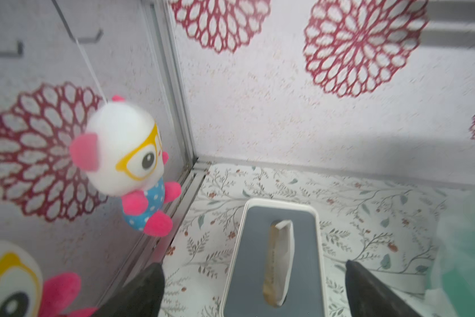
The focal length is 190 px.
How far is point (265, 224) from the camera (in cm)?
29.5
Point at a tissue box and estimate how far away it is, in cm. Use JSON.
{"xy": [248, 316], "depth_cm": 20.7}
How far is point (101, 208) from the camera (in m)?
0.293
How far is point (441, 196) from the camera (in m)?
0.412
